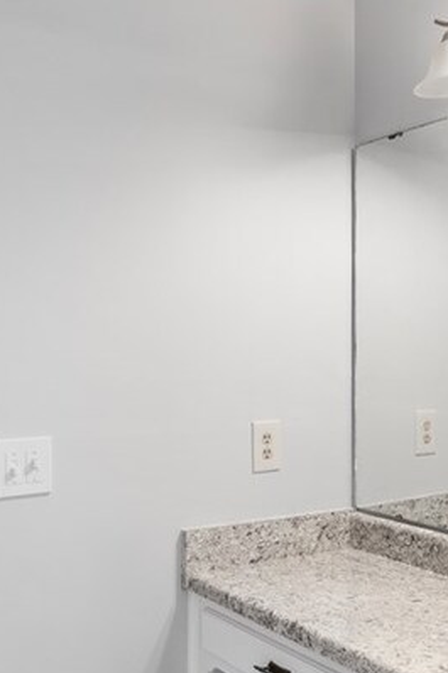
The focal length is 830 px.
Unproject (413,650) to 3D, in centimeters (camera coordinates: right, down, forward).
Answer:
(32, 54, 139)

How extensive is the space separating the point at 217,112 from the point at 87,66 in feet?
1.10

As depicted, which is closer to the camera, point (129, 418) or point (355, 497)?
point (129, 418)

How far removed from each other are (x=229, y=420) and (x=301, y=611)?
54 centimetres

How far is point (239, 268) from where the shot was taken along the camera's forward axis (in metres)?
2.02

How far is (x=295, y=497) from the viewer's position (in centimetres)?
209

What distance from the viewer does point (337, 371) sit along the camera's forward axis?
2183 millimetres

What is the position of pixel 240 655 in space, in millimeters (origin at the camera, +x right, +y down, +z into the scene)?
(37, 687, 1724)

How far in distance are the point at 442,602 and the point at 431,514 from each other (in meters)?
0.35

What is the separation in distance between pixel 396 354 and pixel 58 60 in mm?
1055

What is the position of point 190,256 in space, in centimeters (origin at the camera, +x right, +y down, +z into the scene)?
(-8, -18, 194)

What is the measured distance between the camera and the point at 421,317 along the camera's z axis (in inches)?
82.2

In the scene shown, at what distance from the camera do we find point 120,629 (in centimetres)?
181

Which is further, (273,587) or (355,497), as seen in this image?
(355,497)

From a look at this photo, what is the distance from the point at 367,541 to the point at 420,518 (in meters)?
0.16

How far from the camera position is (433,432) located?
2033 mm

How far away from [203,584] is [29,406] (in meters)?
0.56

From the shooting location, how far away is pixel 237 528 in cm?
197

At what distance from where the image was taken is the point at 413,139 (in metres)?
2.09

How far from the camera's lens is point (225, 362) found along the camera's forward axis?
1.99 meters
